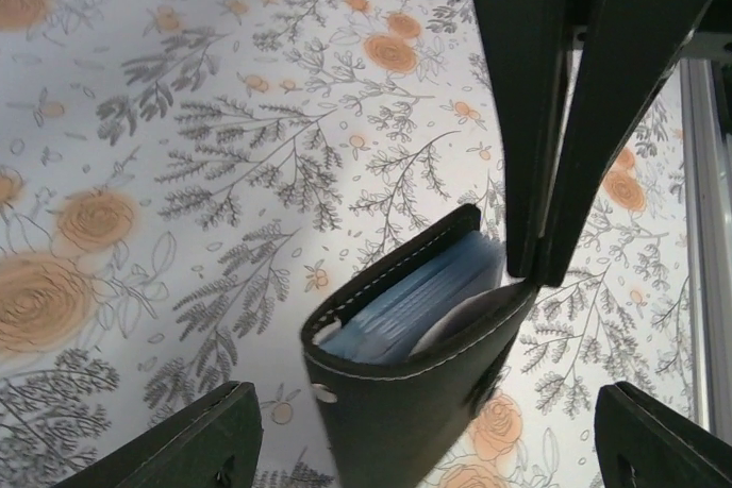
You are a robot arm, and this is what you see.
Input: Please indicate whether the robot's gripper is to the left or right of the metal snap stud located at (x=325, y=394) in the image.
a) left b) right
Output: b) right
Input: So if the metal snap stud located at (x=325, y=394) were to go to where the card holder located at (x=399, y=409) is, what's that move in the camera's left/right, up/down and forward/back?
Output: 1.7 centimeters right, then 0.4 centimeters down, then 0.0 centimeters forward.
